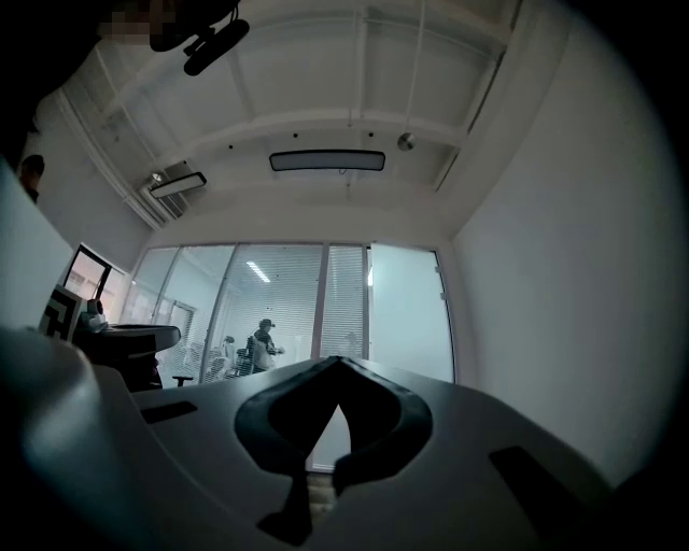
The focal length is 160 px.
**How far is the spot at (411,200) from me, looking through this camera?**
Depth: 2.28 m.

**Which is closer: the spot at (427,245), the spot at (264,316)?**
Pretty sure it's the spot at (264,316).

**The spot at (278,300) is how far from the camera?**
The spot at (278,300) sits about 1.57 m away.

